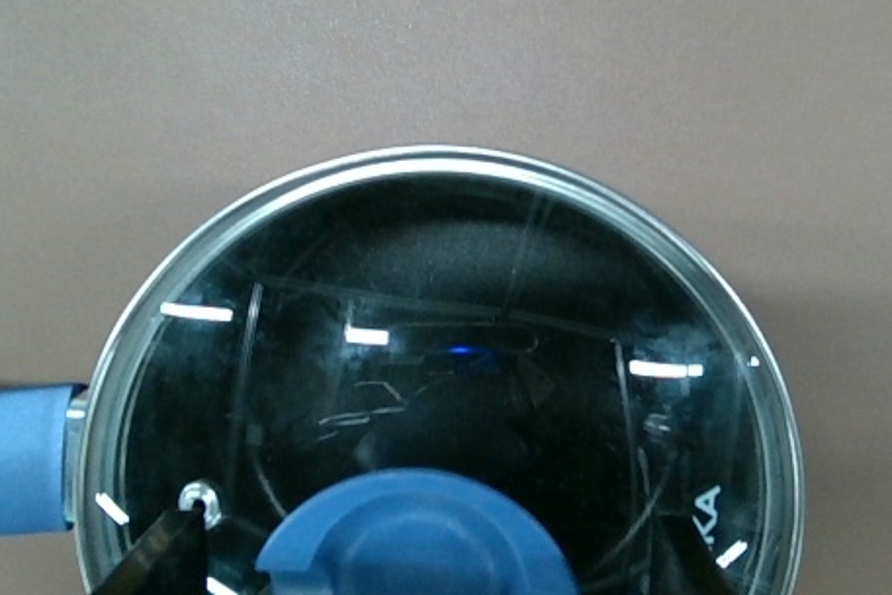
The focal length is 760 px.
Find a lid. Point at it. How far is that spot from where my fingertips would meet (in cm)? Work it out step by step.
Where the fingertips would meet: pixel (431, 528), depth ≈ 16.4 cm
Lid: pixel (466, 312), depth ≈ 18.4 cm
Ahead = object depth - fingertip depth = 18.4 - 16.4 = 2.0 cm
Right of the fingertips ≈ 0.7 cm
Down from the fingertips ≈ -4.5 cm
Total distance = sqrt(ahead^2 + right^2 + down^2) = sqrt(2.0^2 + 0.7^2 + (-4.5)^2) = 5.0 cm
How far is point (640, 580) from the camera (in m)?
0.181
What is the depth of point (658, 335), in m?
0.182
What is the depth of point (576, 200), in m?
0.176
